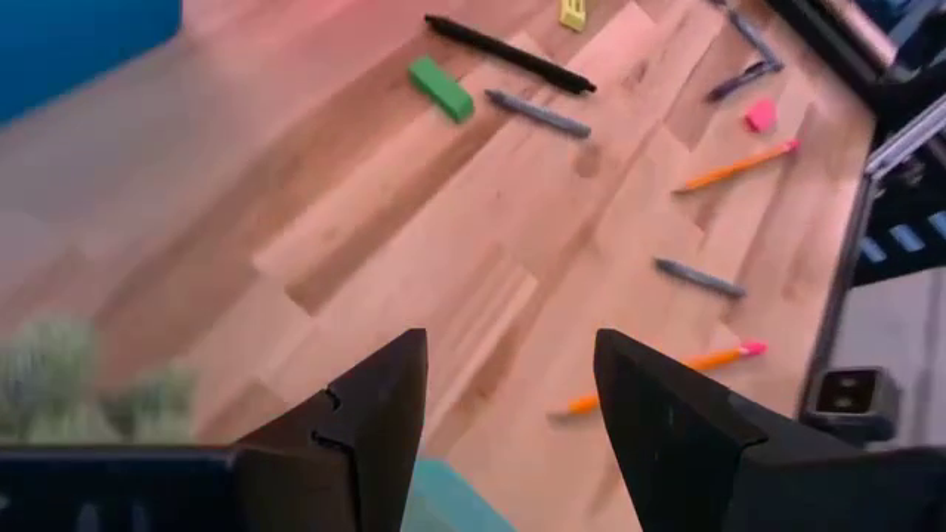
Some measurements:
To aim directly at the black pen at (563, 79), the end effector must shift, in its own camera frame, up.
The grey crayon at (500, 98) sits 27.5 centimeters from the gripper's fingertips.
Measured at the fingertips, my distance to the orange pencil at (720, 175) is 38.3 centimeters.
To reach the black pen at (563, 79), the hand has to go right.
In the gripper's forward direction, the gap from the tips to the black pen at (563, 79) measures 30.8 centimeters.
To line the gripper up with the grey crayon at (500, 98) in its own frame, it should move 0.6 centimeters right and 5.4 centimeters up.
